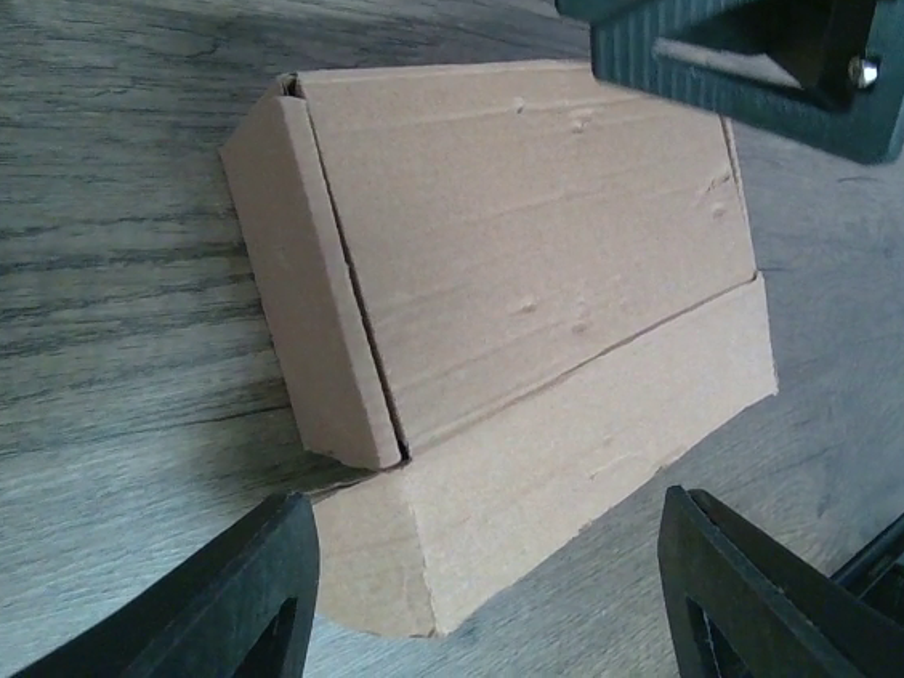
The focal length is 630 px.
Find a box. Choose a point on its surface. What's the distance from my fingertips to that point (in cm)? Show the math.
Where the fingertips would meet: pixel (489, 527), depth ≈ 9.5 cm
Box: pixel (508, 281), depth ≈ 17.4 cm
Ahead = object depth - fingertip depth = 17.4 - 9.5 = 7.9 cm
Right of the fingertips ≈ 0.6 cm
Down from the fingertips ≈ -4.0 cm
Total distance = sqrt(ahead^2 + right^2 + down^2) = sqrt(7.9^2 + 0.6^2 + (-4.0)^2) = 8.9 cm
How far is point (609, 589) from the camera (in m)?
0.265
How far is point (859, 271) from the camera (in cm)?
44.4
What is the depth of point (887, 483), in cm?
45.1
